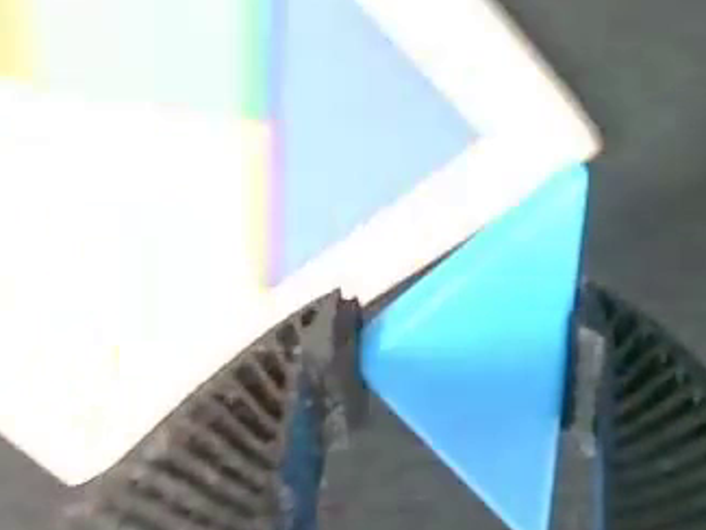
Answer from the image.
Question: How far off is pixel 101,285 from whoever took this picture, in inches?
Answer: Roughly 7.1 in from the viewpoint.

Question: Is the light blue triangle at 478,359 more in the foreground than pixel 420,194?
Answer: Yes

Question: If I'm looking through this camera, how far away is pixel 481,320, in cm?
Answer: I'd estimate 12.5 cm.

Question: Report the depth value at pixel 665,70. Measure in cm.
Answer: It's about 15.4 cm away.

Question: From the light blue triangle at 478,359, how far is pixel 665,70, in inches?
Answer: Straight line: 2.5 in.

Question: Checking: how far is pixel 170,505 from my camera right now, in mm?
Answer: Its depth is about 97 mm.

